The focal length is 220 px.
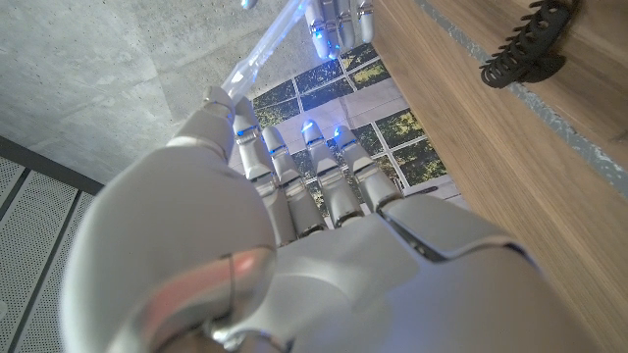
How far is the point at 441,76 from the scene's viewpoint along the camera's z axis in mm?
445

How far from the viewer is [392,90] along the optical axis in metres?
0.709

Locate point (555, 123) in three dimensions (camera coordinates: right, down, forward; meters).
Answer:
(0.280, -0.061, 0.250)

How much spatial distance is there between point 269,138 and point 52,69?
3.568 ft

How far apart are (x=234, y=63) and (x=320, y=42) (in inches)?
29.33

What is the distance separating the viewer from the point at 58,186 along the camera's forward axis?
1.039 metres

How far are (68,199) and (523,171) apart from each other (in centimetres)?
164.5

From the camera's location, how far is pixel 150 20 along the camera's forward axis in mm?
699

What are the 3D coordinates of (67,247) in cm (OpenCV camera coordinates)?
(-110.7, 28.0, 100.9)

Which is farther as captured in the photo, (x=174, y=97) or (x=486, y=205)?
(x=174, y=97)

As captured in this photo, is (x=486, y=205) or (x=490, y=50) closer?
(x=490, y=50)

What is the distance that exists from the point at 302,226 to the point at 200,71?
92.8cm

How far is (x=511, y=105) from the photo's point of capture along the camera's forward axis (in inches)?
11.85

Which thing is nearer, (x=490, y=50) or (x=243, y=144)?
(x=243, y=144)

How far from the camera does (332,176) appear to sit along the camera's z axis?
0.139 metres

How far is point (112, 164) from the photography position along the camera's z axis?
3.683 feet

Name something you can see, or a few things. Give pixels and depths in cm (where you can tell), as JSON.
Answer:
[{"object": "pipette", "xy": [265, 46]}, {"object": "clip", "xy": [524, 44], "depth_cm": 22.9}]

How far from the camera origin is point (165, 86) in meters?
0.867
